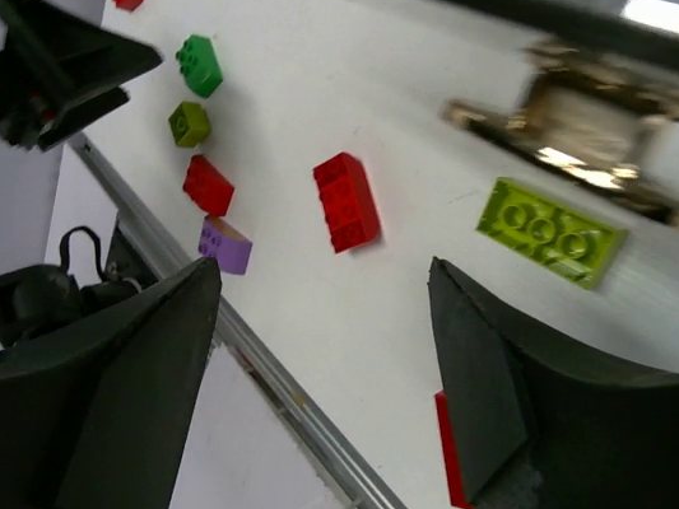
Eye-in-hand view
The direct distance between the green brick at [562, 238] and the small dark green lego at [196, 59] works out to 13.8 inches.
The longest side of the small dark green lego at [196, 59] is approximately 2.1 inches.
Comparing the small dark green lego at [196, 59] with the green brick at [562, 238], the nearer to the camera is the green brick.
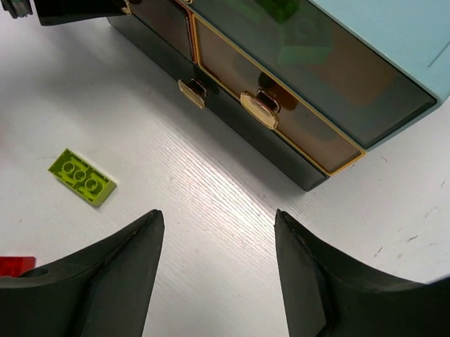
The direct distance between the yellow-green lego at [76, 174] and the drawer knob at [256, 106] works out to 8.6 inches.
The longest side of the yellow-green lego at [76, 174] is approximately 2.7 inches.
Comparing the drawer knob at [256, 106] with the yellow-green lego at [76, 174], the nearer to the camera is the drawer knob.
